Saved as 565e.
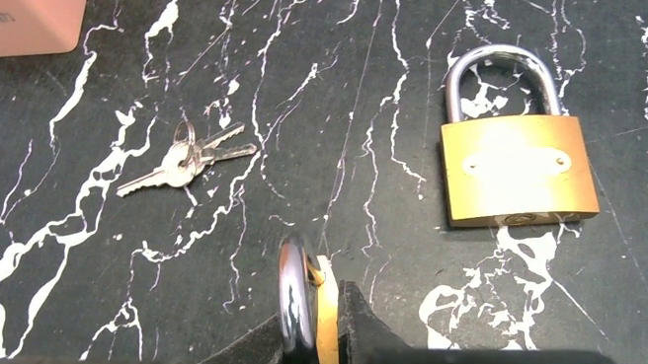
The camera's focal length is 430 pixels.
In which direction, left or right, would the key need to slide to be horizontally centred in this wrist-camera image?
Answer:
right
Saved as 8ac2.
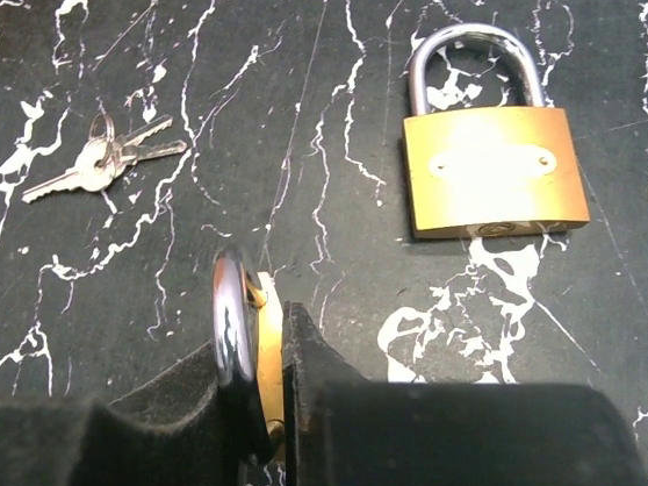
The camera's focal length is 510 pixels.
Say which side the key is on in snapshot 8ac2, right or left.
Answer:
left
